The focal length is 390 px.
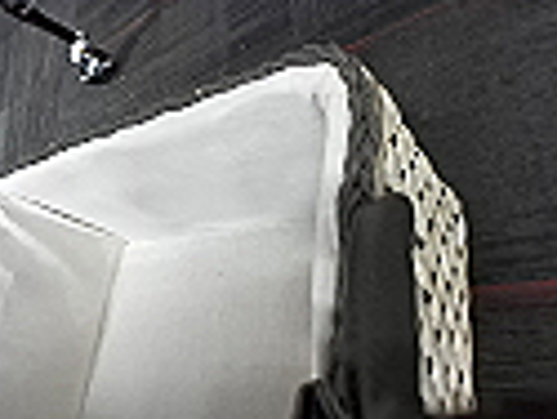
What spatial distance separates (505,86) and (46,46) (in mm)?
1162

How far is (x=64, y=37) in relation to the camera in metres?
0.776

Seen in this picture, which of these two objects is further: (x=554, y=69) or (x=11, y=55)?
(x=11, y=55)

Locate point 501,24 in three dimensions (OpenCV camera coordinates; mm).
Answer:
(236, -196, 414)

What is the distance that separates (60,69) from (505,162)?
105.3cm

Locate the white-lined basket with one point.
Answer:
[189,269]

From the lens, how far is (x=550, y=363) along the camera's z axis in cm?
33.6

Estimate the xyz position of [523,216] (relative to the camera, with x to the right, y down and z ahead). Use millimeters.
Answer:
(232, 6, 369)

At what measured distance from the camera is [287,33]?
58.4cm

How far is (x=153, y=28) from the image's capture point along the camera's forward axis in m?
0.789

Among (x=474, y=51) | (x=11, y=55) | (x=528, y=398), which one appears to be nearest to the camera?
(x=528, y=398)

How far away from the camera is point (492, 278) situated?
37.1 centimetres

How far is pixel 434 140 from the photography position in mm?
430

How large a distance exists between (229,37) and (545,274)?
1.848 feet

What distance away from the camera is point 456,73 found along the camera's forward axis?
43.1 centimetres

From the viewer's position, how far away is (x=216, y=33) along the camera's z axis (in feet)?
2.221

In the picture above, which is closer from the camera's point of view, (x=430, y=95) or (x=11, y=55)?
(x=430, y=95)

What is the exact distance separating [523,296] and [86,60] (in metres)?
0.851
